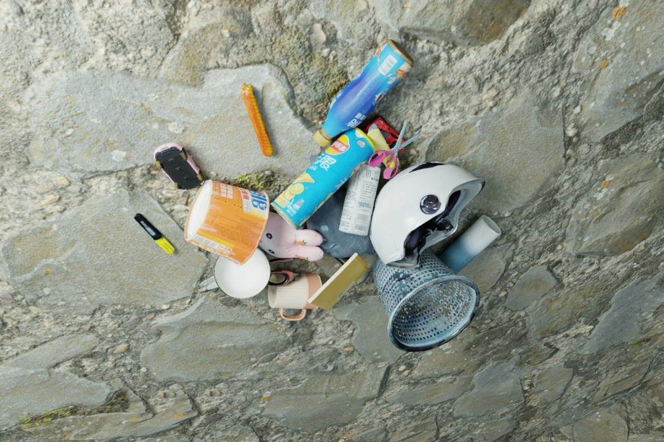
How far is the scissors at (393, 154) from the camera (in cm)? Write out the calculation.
Edges: (368, 162), (407, 123)
Real size across the line of sight ≈ 10.5 cm
Size in pixels = √((407 − 368)² + (162 − 123)²) = 55 px
Focal length ≈ 560 px
Distance = focal length × real size ÷ size in pixels = 560 × 10.5 ÷ 55 = 106.9 cm
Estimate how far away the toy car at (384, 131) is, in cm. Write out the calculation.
Edges: (369, 122), (397, 140)
Real size across the line of sight ≈ 6.4 cm
Size in pixels = √((397 − 369)² + (140 − 122)²) = 33 px
Distance = focal length × real size ÷ size in pixels = 560 × 6.4 ÷ 33 = 108.6 cm
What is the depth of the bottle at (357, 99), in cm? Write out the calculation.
Edges: (403, 50), (316, 142)
Real size across the line of sight ≈ 22.2 cm
Size in pixels = √((403 − 316)² + (142 − 50)²) = 127 px
Distance = focal length × real size ÷ size in pixels = 560 × 22.2 ÷ 127 = 97.9 cm
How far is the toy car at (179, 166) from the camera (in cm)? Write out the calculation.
Edges: (160, 145), (198, 186)
Real size across the line of sight ≈ 9.9 cm
Size in pixels = √((198 − 160)² + (186 − 145)²) = 56 px
Distance = focal length × real size ÷ size in pixels = 560 × 9.9 ÷ 56 = 99.0 cm
